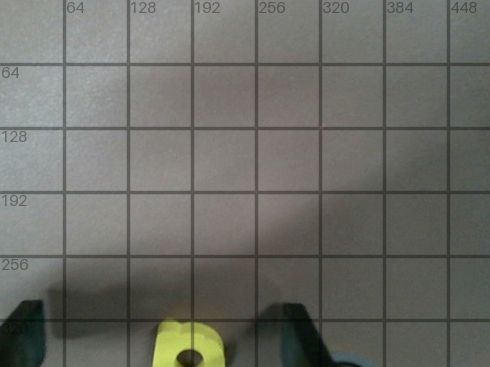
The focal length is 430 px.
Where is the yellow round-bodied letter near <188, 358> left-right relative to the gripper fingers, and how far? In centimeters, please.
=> Right: 0.8 centimeters.
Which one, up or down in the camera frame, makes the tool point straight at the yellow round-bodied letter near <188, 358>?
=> Down.
